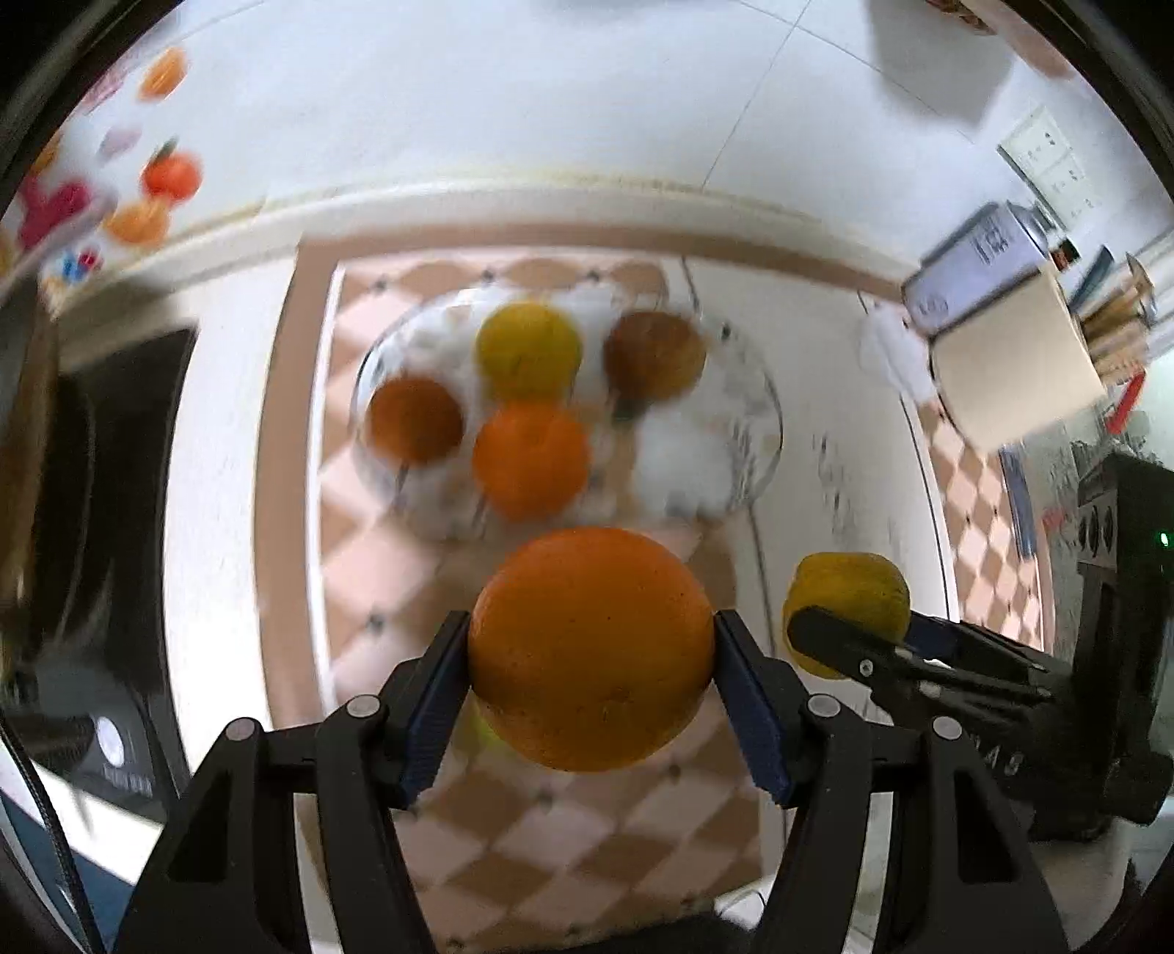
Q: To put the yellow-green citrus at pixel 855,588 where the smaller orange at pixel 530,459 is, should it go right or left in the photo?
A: left
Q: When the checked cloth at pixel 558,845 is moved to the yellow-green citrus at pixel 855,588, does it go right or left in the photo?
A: right
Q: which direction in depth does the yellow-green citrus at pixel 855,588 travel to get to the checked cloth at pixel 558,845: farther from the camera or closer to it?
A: farther
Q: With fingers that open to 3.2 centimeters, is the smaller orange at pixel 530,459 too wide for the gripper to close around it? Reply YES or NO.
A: YES
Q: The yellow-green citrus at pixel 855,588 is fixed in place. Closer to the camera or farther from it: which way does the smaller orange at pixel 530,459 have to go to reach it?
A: closer
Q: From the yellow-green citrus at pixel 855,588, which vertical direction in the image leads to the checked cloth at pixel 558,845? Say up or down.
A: down
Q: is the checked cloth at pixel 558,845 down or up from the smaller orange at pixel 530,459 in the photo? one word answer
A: down
